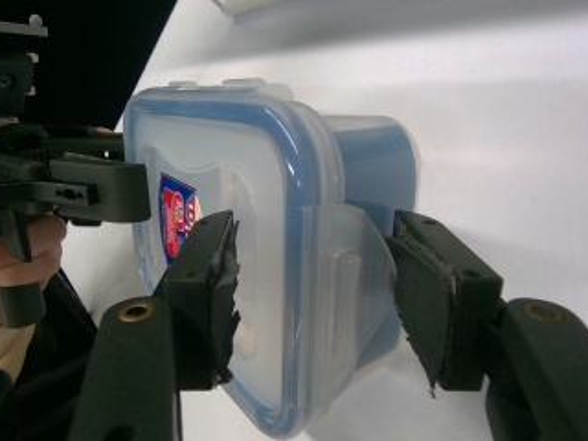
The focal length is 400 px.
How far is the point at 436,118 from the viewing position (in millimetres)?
175

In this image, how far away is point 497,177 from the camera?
149 mm

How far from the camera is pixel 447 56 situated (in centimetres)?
18.2

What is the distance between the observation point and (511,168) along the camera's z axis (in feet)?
0.479

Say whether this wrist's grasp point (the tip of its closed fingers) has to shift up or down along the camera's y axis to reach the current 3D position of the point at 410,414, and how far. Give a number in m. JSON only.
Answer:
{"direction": "down", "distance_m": 0.061}

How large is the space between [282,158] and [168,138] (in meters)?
0.082

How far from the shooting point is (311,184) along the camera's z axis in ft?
0.255

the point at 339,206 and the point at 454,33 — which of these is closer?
the point at 339,206

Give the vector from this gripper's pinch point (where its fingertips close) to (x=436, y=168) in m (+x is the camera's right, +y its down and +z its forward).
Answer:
(0.054, -0.028, 0.054)

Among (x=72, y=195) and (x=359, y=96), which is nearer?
(x=72, y=195)

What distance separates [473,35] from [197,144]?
134 mm

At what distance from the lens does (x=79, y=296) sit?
366 millimetres

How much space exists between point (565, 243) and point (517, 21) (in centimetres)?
9.6

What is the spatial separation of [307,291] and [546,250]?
3.63 inches

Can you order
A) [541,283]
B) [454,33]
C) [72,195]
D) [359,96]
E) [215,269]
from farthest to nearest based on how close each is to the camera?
1. [359,96]
2. [454,33]
3. [72,195]
4. [541,283]
5. [215,269]

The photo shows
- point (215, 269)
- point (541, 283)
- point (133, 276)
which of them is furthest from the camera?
point (133, 276)

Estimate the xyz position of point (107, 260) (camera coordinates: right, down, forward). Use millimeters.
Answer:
(-168, 36, 352)

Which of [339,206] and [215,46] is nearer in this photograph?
[339,206]

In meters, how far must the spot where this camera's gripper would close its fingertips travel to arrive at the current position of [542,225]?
0.079

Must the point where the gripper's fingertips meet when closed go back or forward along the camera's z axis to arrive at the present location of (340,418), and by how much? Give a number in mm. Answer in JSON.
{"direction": "forward", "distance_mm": 45}

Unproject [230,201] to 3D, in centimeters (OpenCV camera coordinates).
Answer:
(-1.6, -0.5, 9.9)

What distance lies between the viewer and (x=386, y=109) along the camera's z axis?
0.195 m

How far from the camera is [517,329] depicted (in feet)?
0.203

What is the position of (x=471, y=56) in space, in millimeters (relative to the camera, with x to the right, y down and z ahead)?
(76, -71, 174)

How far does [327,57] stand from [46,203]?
0.172 m

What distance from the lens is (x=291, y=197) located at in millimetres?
79

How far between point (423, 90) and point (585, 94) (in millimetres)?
63
